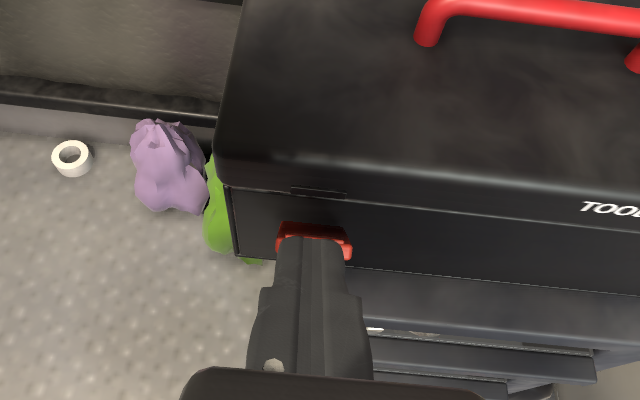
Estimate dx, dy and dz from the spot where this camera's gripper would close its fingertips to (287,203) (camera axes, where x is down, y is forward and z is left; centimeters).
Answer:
(-1.9, 9.2, 1.4)

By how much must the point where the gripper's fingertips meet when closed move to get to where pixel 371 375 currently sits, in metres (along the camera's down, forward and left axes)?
(0.016, -0.068, -0.014)

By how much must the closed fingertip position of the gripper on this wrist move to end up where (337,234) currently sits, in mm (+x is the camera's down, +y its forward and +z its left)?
(-3, 76, -13)

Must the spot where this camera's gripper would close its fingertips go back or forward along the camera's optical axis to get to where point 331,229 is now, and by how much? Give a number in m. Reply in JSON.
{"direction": "forward", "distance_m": 0.088}

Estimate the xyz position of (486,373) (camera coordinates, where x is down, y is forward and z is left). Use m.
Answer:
(0.128, 0.351, -0.123)

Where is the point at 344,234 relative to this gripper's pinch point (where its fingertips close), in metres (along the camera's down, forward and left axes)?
(-0.003, 0.078, -0.016)

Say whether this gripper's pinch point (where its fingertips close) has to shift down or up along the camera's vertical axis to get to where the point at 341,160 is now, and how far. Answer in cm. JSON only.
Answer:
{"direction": "up", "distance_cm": 3.9}

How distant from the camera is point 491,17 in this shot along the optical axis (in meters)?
0.238

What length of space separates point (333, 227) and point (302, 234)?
0.137 feet

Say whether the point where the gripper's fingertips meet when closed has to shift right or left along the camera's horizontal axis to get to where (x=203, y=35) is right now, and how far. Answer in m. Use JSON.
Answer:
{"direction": "left", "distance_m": 0.236}

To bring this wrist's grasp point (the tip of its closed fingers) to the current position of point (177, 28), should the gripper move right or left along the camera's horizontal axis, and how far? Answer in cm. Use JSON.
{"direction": "left", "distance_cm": 28.5}

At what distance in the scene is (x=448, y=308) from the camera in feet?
1.096

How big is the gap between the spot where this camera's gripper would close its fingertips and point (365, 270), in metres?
0.181

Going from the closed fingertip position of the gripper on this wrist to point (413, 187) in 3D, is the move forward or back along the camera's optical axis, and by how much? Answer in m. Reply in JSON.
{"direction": "forward", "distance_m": 0.062}

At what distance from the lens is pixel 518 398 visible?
97.6 centimetres

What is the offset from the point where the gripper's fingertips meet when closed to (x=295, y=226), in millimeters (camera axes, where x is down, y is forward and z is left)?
(-7, 85, 9)

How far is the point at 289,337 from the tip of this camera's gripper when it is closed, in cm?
6.2

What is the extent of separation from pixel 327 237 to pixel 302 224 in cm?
4.0

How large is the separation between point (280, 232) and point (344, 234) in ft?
0.114

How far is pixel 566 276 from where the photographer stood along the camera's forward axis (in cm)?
32.4
